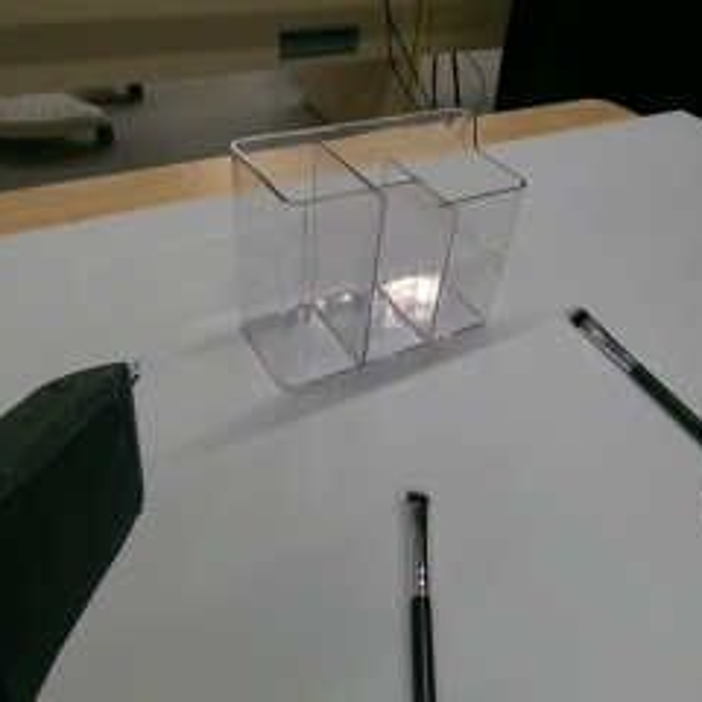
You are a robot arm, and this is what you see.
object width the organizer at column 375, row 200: 13.2 centimetres
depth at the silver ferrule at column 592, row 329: 36.1 centimetres
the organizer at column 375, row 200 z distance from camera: 25.7 centimetres
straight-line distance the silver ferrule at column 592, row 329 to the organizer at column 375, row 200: 17.1 centimetres
